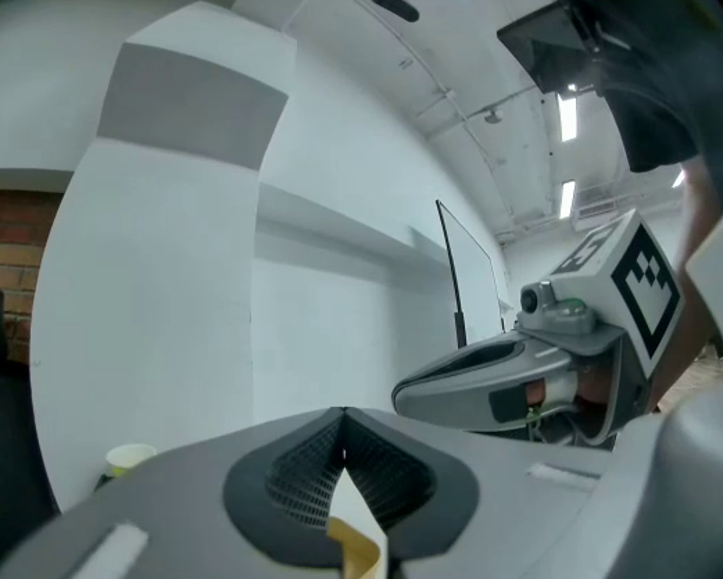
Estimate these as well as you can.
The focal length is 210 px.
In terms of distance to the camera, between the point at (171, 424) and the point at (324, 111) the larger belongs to the point at (324, 111).
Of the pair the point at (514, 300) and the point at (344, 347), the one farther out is the point at (514, 300).
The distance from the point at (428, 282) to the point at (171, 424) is 140.5 cm.
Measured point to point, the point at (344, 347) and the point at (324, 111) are 104.2 cm apart.
